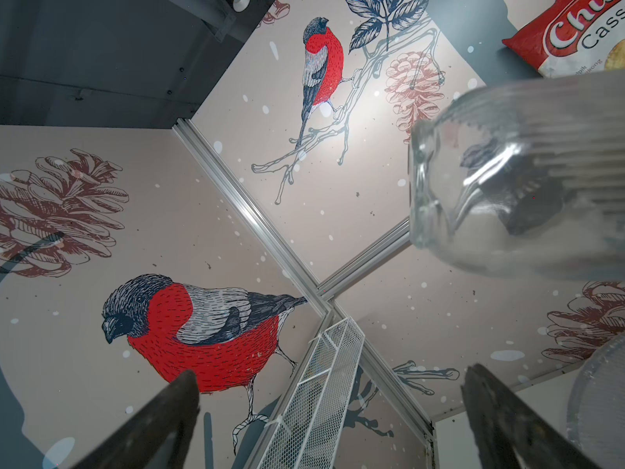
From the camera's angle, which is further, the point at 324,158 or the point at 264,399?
the point at 324,158

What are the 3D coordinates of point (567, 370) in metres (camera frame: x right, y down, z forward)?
(0.534, 0.265, 0.524)

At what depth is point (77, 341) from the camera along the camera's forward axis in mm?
328

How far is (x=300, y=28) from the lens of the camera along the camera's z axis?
55.2 centimetres

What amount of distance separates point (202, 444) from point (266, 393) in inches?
4.67

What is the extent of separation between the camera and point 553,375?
21.21 inches

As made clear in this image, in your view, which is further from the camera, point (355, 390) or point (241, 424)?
point (355, 390)

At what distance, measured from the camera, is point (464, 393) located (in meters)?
0.10

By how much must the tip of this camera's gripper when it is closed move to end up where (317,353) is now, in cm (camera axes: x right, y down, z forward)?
(0.6, 17.4, 43.7)

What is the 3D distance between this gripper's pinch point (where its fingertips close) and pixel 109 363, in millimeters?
362

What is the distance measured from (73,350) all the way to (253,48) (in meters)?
0.60

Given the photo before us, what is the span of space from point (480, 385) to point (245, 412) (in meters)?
0.42

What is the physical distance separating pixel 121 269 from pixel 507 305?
2.396 feet

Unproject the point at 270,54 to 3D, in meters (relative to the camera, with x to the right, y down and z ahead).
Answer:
(-0.092, -0.374, 0.583)

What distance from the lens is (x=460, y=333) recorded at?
0.61 meters

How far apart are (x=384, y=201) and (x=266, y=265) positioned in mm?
309

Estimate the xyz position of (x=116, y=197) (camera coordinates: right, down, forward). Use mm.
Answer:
(-330, -60, 464)

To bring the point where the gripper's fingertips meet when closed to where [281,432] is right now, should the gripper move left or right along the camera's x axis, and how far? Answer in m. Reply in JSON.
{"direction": "left", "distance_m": 0.050}

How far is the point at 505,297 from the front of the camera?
55.3cm

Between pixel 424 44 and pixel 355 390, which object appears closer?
pixel 424 44

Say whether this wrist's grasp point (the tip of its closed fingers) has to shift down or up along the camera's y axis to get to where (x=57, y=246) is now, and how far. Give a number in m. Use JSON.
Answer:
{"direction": "up", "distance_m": 0.034}

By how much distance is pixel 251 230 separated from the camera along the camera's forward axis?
0.66 m

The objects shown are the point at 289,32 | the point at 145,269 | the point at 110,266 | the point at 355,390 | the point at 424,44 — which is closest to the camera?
the point at 110,266

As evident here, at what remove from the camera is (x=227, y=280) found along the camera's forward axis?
1.744 ft

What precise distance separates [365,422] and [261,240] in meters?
0.45

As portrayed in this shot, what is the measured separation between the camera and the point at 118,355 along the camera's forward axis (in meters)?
0.35

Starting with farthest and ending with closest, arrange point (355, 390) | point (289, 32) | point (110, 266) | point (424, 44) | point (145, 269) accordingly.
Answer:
point (355, 390), point (289, 32), point (424, 44), point (145, 269), point (110, 266)
